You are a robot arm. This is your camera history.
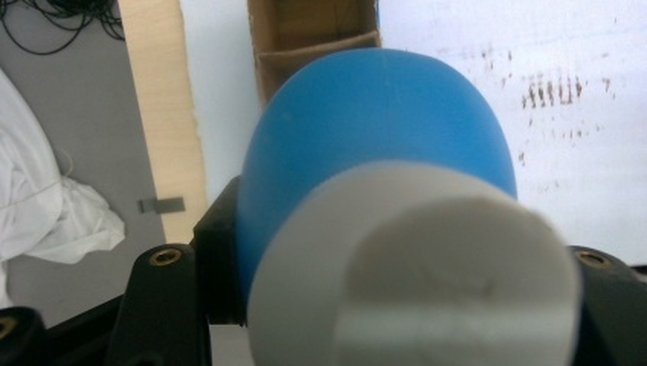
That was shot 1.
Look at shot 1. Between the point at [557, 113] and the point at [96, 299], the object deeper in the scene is the point at [96, 299].
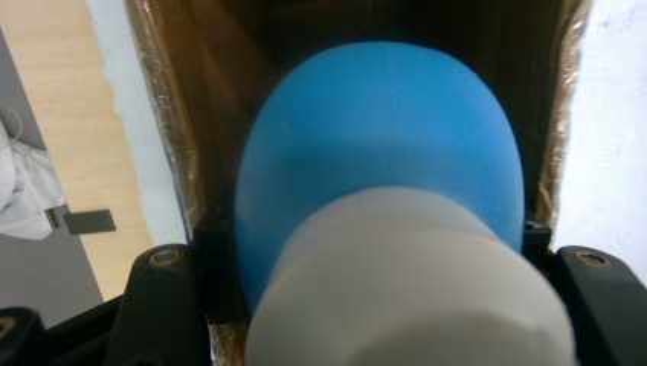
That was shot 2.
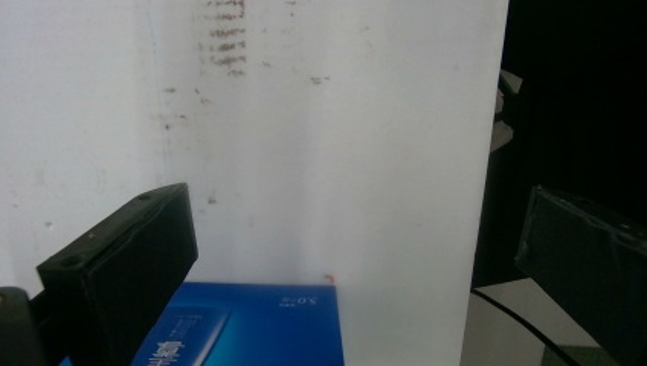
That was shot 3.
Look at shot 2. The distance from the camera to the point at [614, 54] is 217 mm.
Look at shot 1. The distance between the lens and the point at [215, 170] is 452 mm.
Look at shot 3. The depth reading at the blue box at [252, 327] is 259 mm.
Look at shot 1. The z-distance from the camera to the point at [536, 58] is 400 mm.
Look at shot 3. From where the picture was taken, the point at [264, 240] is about 316 mm away.
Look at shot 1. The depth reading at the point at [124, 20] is 439 mm.
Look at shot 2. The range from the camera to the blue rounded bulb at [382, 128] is 79 mm.
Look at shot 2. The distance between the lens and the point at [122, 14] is 234 mm.
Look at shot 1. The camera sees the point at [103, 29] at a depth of 1059 mm.
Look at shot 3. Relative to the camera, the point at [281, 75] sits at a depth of 284 mm.
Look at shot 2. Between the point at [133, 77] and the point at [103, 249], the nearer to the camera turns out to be the point at [133, 77].
